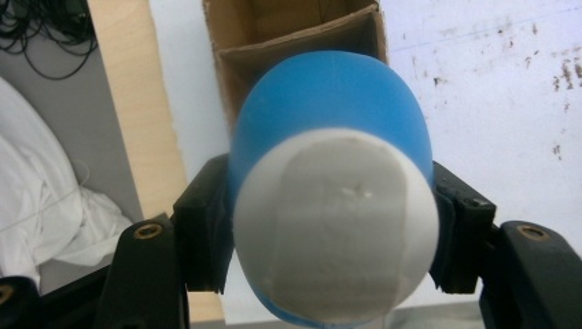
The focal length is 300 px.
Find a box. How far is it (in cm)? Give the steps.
Position in the image: (302, 41)
Edges: (216, 65), (383, 31)
Size in the image = √((383 − 216)² + (65 − 31)²) = 170 px
True size ≈ 9.8 cm
Distance from the camera = focal length × true size ÷ size in the image = 300 × 9.8 ÷ 170 = 17.3 cm
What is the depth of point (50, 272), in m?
1.212
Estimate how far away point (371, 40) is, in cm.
18.0
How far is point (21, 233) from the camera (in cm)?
112.2
